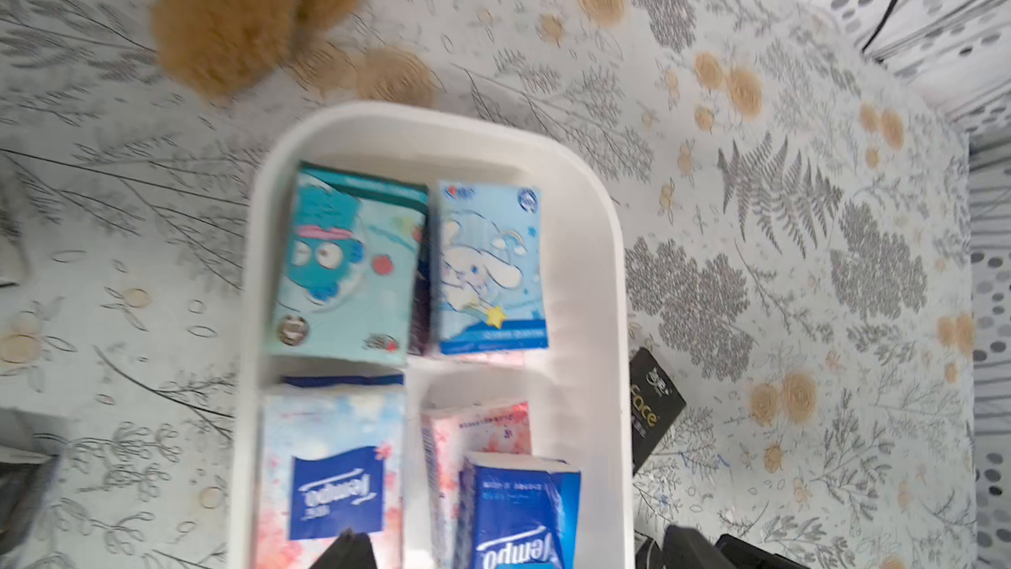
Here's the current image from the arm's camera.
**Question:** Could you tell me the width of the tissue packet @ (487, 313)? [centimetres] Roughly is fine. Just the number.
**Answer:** 5

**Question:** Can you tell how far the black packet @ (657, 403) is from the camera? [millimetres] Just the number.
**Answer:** 278

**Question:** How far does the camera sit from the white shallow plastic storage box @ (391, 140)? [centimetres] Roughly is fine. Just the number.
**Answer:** 20

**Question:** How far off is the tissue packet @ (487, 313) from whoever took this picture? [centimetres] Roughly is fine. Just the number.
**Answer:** 19

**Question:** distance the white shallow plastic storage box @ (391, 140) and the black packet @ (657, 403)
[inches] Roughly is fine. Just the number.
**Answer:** 8

